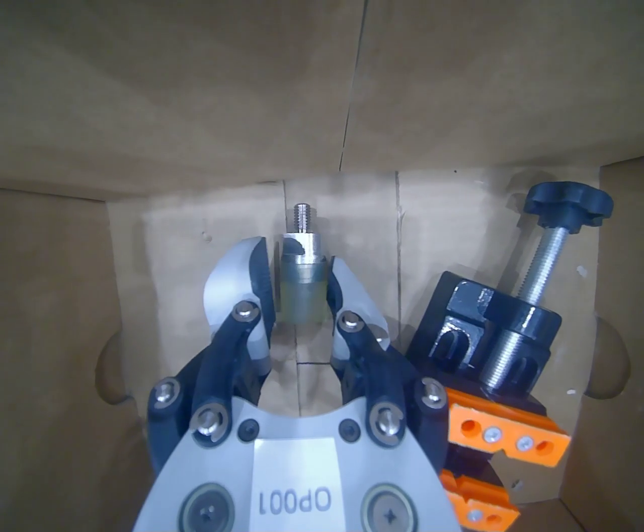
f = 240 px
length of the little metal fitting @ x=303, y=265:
6 centimetres
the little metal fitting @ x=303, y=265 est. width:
2 centimetres
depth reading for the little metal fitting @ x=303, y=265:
12 centimetres
